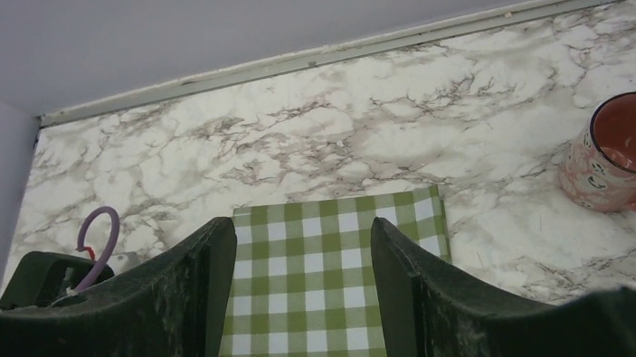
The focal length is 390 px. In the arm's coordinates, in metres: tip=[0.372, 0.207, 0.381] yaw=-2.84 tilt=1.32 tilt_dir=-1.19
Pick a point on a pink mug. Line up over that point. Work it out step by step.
Pink mug: pixel (631, 156)
Where the gripper would land: (401, 317)
Gap right in the picture ≈ 0.264 m
Gap up in the picture ≈ 0.151 m
Picture right, in the arm's axes = (cos(yaw), sin(yaw)) = (cos(-2.84), sin(-2.84)) = (-0.955, -0.297)
Picture up, in the arm's axes = (-sin(yaw), cos(yaw)) = (0.297, -0.955)
Move = gap right × picture right + gap up × picture up = 0.264 × (-0.955, -0.297) + 0.151 × (0.297, -0.955) = (-0.207, -0.223) m
Target = tip + move = (0.372, 0.207) + (-0.207, -0.223) = (0.165, -0.016) m
Length of the move = √((-0.207)² + (-0.223)²) = 0.304 m
Lined up to begin with (within 0.02 m)? 0.304 ≥ 0.02, so no
